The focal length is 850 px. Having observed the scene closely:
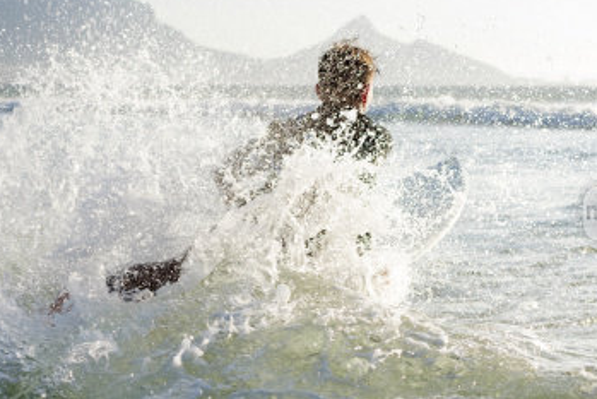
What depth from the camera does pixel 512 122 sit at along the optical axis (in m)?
30.4

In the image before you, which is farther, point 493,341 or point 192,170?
point 192,170

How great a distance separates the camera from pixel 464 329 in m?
5.32

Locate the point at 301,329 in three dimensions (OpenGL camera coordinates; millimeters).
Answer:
(20, -778, -5077)

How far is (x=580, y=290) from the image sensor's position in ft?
21.2

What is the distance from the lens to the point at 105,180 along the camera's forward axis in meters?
6.48

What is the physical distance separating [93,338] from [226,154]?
198 cm

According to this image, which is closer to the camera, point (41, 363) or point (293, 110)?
point (41, 363)

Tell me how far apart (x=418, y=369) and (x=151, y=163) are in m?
3.04

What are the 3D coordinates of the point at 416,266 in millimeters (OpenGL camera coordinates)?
(1035, -587, -7485)

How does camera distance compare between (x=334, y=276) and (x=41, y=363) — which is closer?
(x=41, y=363)

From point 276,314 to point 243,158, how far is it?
1.53m

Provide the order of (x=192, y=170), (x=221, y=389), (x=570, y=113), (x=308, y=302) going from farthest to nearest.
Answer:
(x=570, y=113) > (x=192, y=170) > (x=308, y=302) > (x=221, y=389)

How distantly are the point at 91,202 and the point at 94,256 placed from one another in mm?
527

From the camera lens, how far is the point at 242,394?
4242 mm

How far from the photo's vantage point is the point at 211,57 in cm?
951

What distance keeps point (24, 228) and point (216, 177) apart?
146 cm

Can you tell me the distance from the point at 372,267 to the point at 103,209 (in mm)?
2064

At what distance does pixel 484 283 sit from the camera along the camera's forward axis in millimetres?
6749

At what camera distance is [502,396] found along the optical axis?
4.11 m

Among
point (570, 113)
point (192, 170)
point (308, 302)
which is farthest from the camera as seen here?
point (570, 113)

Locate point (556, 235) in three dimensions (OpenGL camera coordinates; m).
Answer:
(2.63, -0.37, -8.71)

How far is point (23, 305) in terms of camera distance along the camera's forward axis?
18.1ft
